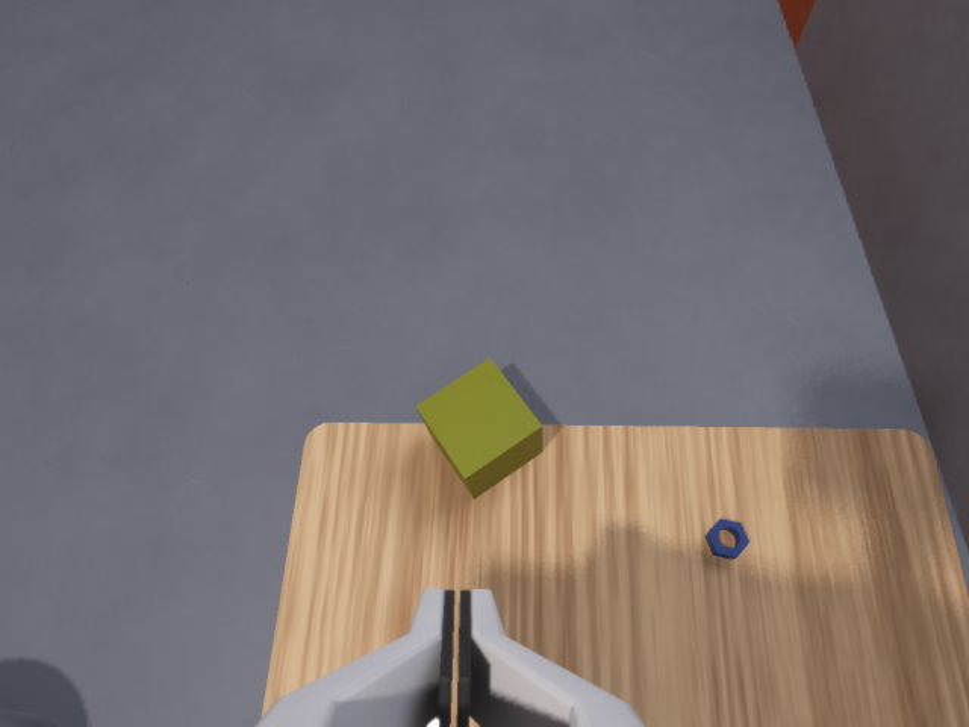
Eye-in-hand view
Operator: How far is the nut at (x=735, y=530) from my fingertips? Reply in plain English.
Robot: Straight-line range from the fingertips to the nut at (x=735, y=530): 21.3 centimetres.
Operator: What distance along the pointing axis separates the jaws from the block at (x=482, y=427)? Answer in a sentence.
Robot: The gripper's remaining advance to be level with the block at (x=482, y=427) is 16.7 centimetres.
Operator: What's the end-effector-frame vertical offset between the gripper's line and the surface at (x=810, y=718)? Answer in a sentence.
Robot: Relative to where the jaws point in the wrist view, the surface at (x=810, y=718) is 12.0 centimetres down.
